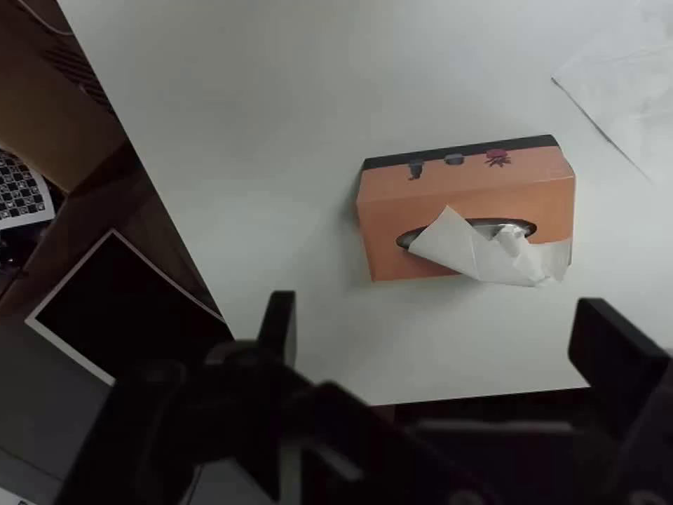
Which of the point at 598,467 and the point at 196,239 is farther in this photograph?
the point at 196,239

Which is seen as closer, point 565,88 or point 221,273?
point 565,88

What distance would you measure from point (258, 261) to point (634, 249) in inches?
21.44

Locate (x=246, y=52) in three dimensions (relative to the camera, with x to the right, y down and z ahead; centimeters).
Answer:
(-11.0, -24.3, 62.9)

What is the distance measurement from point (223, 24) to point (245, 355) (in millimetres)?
590

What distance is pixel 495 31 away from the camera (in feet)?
1.91

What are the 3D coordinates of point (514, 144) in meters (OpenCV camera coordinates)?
(0.219, -0.134, 0.634)

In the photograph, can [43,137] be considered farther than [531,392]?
Yes

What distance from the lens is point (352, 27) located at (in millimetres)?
597

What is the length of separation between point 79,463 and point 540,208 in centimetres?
55.0

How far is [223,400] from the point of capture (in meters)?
0.11

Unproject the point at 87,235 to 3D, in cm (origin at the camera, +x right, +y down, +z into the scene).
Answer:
(-68.5, -4.7, 142.5)

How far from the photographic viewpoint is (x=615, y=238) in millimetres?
706

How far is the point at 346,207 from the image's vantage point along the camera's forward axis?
73.2 centimetres

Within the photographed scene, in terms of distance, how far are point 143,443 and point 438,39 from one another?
1.954ft

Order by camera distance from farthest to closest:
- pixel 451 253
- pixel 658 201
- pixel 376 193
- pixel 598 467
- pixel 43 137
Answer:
pixel 43 137 > pixel 658 201 > pixel 376 193 > pixel 451 253 > pixel 598 467

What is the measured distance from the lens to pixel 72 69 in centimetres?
134.5

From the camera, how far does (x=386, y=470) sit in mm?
75

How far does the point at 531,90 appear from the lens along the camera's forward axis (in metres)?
0.61

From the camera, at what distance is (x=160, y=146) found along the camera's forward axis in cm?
71.6

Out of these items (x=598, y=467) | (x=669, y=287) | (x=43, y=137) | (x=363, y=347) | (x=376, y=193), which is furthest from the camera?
(x=43, y=137)

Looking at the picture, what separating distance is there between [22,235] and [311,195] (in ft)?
2.63

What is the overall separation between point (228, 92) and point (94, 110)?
70.0 centimetres
